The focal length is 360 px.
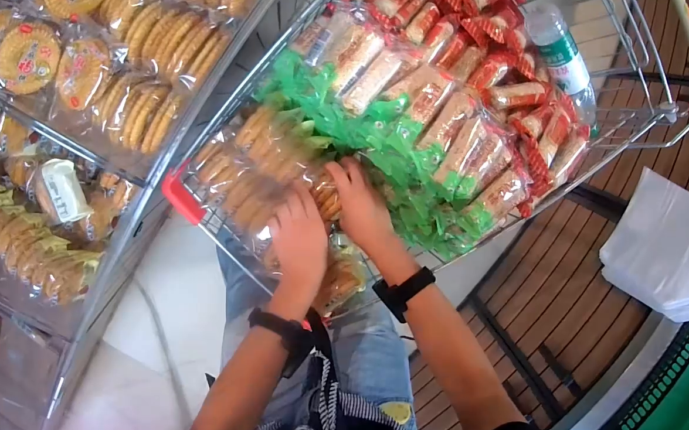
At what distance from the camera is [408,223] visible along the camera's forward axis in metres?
0.561

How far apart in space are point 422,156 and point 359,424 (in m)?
0.347

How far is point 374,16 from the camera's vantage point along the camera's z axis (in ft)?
1.344

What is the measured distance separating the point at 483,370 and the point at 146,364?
1.581 meters

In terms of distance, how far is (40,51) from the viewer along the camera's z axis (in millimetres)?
265

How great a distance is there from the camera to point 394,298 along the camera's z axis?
0.445 m

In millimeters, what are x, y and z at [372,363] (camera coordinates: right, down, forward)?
(53, 236, 542)

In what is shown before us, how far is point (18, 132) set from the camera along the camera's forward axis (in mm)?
331

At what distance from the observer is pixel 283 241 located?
469 mm

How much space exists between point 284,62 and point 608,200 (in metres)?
1.321

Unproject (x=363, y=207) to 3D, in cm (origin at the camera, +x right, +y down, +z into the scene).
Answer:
(2.6, -0.9, 48.5)

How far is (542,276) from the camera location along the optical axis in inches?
47.23

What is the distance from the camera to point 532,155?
0.414 metres

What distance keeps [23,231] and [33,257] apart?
0.157ft

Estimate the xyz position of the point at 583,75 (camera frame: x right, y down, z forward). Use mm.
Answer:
(376, -195, 429)

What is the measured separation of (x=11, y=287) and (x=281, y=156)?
1.610 ft

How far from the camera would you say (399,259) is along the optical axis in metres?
0.450
